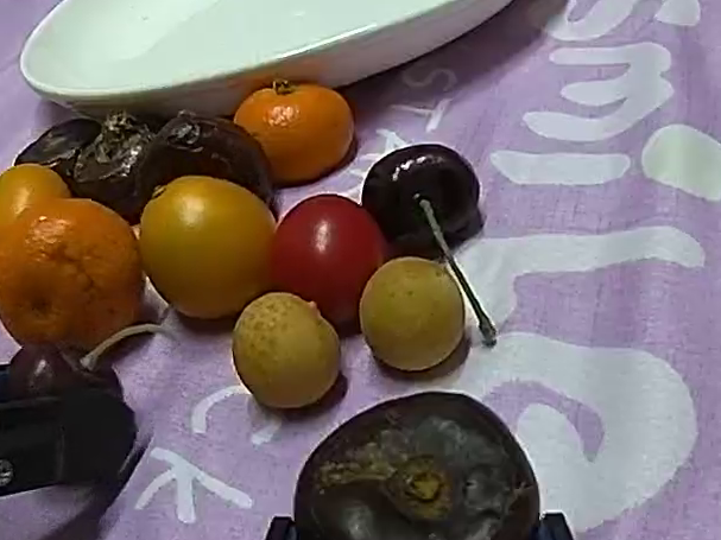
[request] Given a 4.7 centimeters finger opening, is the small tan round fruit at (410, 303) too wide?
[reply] no
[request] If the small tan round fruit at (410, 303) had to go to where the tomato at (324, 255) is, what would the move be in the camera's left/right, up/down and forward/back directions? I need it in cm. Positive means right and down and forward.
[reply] -2.0, -1.2, 1.3
